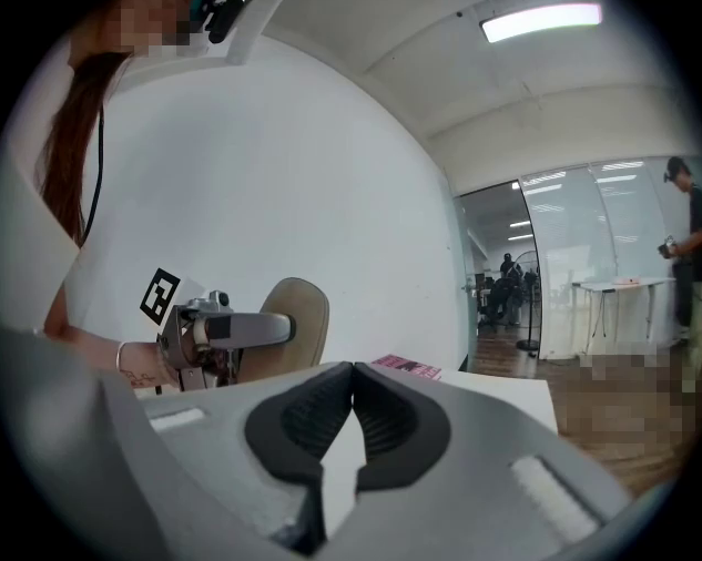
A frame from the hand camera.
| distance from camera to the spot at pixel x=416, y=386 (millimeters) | 72 |
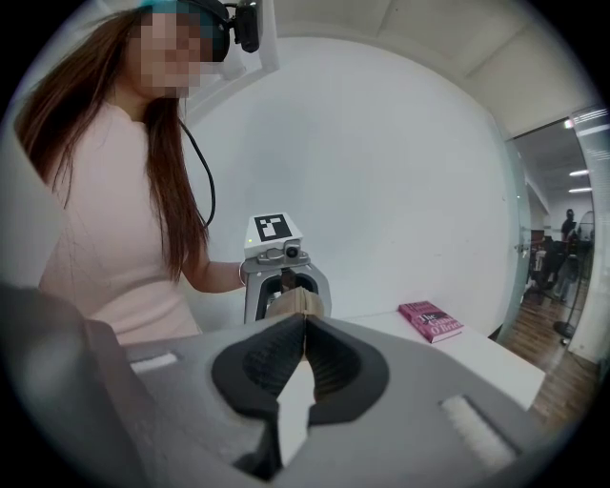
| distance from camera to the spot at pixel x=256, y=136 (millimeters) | 523 |
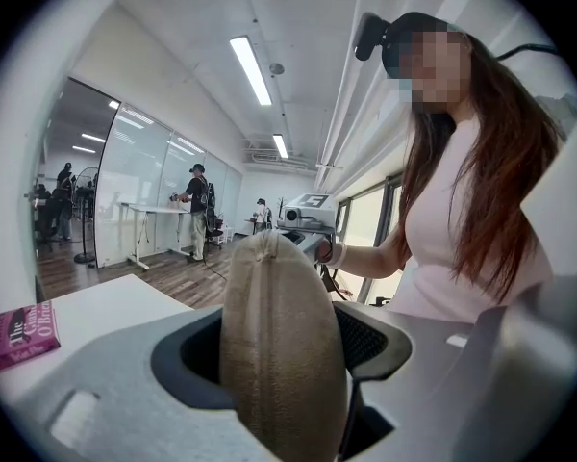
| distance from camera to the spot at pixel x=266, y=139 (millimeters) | 4032 |
